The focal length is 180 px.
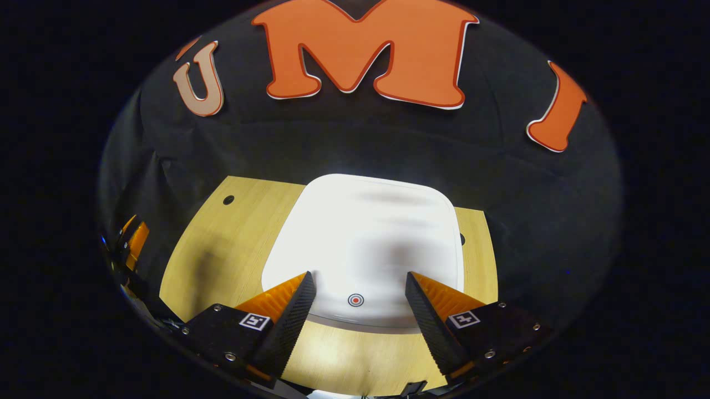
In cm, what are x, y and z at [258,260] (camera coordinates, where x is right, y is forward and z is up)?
(-23.5, 36.0, -15.4)

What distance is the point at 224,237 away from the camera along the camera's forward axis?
1.291 ft

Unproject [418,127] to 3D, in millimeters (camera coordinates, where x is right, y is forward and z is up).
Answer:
(112, 279, 158)

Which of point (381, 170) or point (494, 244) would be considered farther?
point (494, 244)

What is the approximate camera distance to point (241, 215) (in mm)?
449

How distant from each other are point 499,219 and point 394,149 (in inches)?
19.18

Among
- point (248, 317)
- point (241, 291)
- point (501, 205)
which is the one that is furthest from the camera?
point (501, 205)

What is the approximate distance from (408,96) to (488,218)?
1.748 ft

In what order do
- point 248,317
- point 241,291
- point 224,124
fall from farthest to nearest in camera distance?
point 224,124, point 241,291, point 248,317

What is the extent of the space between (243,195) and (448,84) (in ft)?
2.052

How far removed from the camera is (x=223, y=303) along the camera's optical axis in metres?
0.268

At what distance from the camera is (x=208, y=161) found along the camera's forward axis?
17.38 inches

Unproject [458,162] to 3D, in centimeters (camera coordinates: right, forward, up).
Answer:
(22.4, 33.3, 10.5)

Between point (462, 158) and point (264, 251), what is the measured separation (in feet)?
1.697

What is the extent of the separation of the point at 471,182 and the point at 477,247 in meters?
0.202

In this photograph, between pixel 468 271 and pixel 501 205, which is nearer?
pixel 468 271

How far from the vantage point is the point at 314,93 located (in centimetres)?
23.8

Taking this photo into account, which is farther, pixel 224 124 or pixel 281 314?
pixel 224 124

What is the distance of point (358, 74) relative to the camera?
0.636 ft

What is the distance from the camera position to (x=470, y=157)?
0.314m

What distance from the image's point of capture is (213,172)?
49.3 cm

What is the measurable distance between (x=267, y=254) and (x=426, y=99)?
0.482 metres

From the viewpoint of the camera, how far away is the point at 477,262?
362 mm
